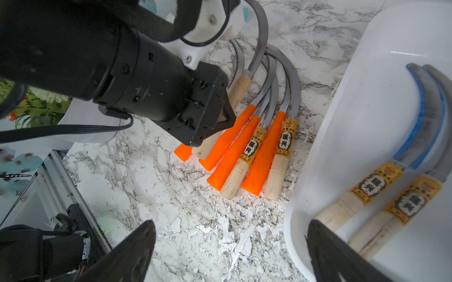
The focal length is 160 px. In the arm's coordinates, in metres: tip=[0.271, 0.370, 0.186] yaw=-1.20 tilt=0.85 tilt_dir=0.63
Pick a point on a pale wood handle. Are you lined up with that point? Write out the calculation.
Pale wood handle: pixel (240, 168)
Going straight down, the gripper lands at: (258, 212)
Error right in the picture ≈ -0.023 m
Error up in the picture ≈ 0.063 m
Picture right, in the arm's axes = (cos(yaw), sin(yaw)) = (cos(-1.20), sin(-1.20)) = (0.362, -0.932)
Picture up, in the arm's axes = (-sin(yaw), cos(yaw)) = (0.932, 0.362)
Move = error right * picture right + error up * picture up = -0.023 * (0.362, -0.932) + 0.063 * (0.932, 0.362) = (0.050, 0.044) m
New position = tip + move = (0.271, 0.370) + (0.050, 0.044) = (0.321, 0.414) m
Distance to move = sqrt(0.050^2 + 0.044^2) = 0.067 m
Lined up (within 0.02 m)? 0.067 >= 0.02, so no
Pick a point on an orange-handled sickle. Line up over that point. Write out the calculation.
Orange-handled sickle: pixel (217, 179)
Going straight down, the gripper lands at: (258, 212)
Error right in the picture ≈ -0.066 m
Error up in the picture ≈ 0.048 m
Picture right, in the arm's axes = (cos(yaw), sin(yaw)) = (cos(-1.20), sin(-1.20)) = (0.362, -0.932)
Picture up, in the arm's axes = (-sin(yaw), cos(yaw)) = (0.932, 0.362)
Move = error right * picture right + error up * picture up = -0.066 * (0.362, -0.932) + 0.048 * (0.932, 0.362) = (0.021, 0.079) m
New position = tip + move = (0.271, 0.370) + (0.021, 0.079) = (0.292, 0.449) m
Distance to move = sqrt(0.021^2 + 0.079^2) = 0.082 m
Lined up to begin with (within 0.02 m)? 0.082 >= 0.02, so no
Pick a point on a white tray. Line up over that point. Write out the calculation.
White tray: pixel (369, 119)
Going straight down, the gripper lands at: (258, 212)
Error right in the picture ≈ 0.178 m
Error up in the picture ≈ 0.127 m
Picture right, in the arm's axes = (cos(yaw), sin(yaw)) = (cos(-1.20), sin(-1.20)) = (0.362, -0.932)
Picture up, in the arm's axes = (-sin(yaw), cos(yaw)) = (0.932, 0.362)
Move = error right * picture right + error up * picture up = 0.178 * (0.362, -0.932) + 0.127 * (0.932, 0.362) = (0.183, -0.120) m
New position = tip + move = (0.271, 0.370) + (0.183, -0.120) = (0.454, 0.250) m
Distance to move = sqrt(0.183^2 + (-0.120)^2) = 0.219 m
Lined up to begin with (within 0.02 m)? 0.219 >= 0.02, so no
